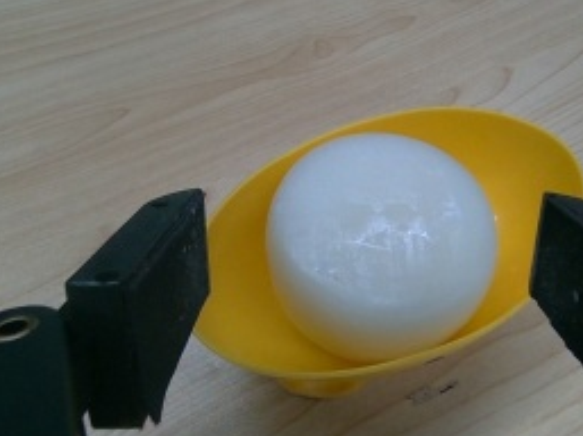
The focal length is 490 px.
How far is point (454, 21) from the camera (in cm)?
28.0
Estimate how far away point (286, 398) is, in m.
0.169
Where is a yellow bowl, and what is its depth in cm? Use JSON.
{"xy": [520, 162], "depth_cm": 16.8}
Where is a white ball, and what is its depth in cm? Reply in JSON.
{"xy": [379, 235], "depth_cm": 13.0}
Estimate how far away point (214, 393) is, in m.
0.169
